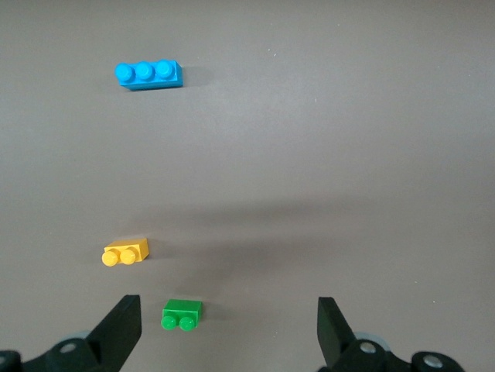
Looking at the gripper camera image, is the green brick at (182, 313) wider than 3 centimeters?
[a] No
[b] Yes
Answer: b
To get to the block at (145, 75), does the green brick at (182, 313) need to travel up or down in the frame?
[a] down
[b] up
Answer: b
